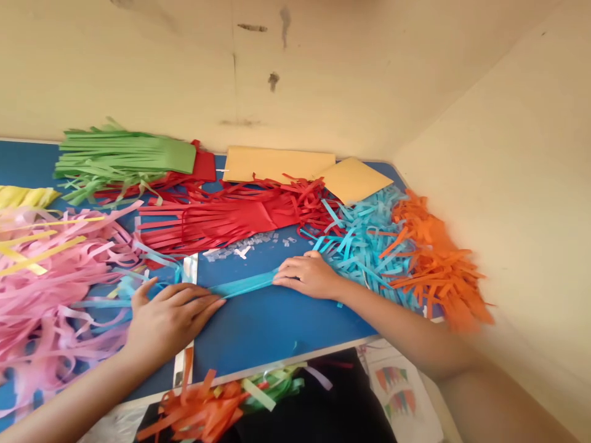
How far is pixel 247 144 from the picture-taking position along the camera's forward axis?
1.695 feet

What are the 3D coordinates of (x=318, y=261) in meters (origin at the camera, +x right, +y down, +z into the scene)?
(0.044, 0.101, 0.368)

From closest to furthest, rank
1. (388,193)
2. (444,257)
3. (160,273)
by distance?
(160,273), (444,257), (388,193)

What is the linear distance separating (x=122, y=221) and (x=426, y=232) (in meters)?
0.627

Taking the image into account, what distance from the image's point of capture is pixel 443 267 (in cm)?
39.8

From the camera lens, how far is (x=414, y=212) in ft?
1.657

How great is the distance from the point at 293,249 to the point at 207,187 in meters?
0.279

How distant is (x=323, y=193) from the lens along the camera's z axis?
1.600 feet

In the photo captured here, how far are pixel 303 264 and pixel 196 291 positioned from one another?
0.170 m

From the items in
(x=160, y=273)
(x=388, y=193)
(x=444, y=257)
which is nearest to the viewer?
(x=160, y=273)

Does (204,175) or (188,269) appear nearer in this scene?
(188,269)

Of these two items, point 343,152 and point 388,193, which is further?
point 343,152

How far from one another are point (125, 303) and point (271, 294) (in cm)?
20.5

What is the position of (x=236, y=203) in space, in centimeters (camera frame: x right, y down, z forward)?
(-12.9, -5.4, 44.0)

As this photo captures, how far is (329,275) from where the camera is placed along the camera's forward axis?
330 mm

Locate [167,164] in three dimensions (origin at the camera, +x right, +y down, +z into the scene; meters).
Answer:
(-0.263, -0.158, 0.421)

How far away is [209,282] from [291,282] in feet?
0.464

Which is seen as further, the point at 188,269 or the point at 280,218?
the point at 280,218

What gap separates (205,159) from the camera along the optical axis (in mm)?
488

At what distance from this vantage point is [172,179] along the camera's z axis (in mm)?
415

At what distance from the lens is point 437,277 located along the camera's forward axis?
39.6 cm

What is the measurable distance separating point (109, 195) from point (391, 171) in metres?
0.761

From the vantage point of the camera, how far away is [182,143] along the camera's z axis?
0.464m
